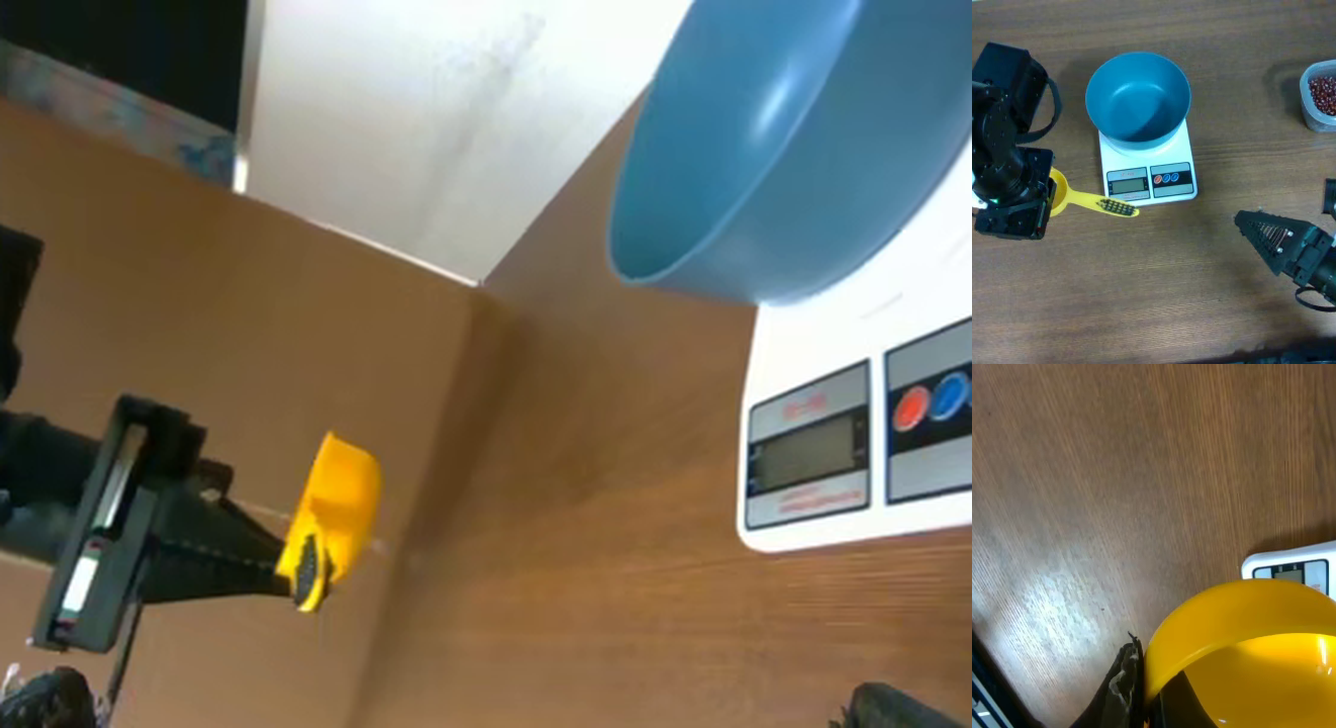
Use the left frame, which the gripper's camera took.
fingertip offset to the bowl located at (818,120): 0.096 m to the right / 0.060 m up / 0.164 m forward
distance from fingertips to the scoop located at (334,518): 0.224 m
